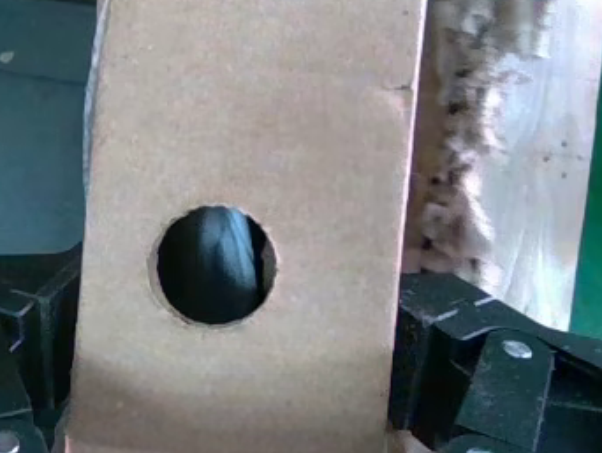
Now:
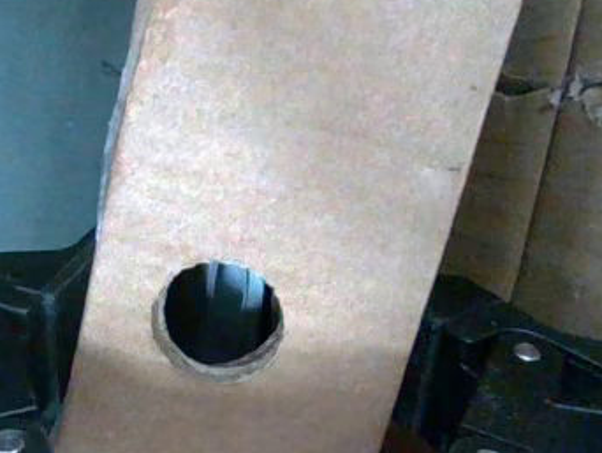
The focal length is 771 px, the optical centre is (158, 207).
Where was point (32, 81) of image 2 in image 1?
[40, 177]
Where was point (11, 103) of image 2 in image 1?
[28, 191]
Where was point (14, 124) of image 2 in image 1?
[30, 204]
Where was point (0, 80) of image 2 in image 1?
[21, 177]
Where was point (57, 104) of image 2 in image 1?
[57, 191]
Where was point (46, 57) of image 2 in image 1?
[49, 161]
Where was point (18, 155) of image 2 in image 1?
[33, 225]
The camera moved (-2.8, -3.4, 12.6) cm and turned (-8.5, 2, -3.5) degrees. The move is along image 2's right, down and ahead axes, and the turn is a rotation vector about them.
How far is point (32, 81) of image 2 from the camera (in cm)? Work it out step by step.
Same point in image 1: (40, 177)
Lens distortion: small
With the camera's turn undone = (40, 177) rotated by (8.5, -2, 3.5) degrees = (16, 52)
Shift in y = 52 − 81 = -29 px
Pixels from centre = 52 − 207 = -155 px
Depth = (focal length × move down − pixels from centre × move ahead) / shift = (771 × (-3.4) − (-155) × 12.6) / (-29) = (-2621.4 − (-1953)) / (-29) = -668.4 / (-29) = 23.0 cm
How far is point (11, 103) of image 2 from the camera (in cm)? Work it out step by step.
Same point in image 1: (28, 191)
Lens distortion: small
With the camera's turn undone = (28, 191) rotated by (8.5, -2, 3.5) degrees = (3, 66)
Shift in y = 66 − 103 = -37 px
Pixels from centre = 66 − 207 = -141 px
Depth = (focal length × move down − pixels from centre × move ahead) / shift = (771 × (-3.4) − (-141) × 12.6) / (-37) = (-2621.4 − (-1776.6)) / (-37) = -844.8 / (-37) = 22.8 cm
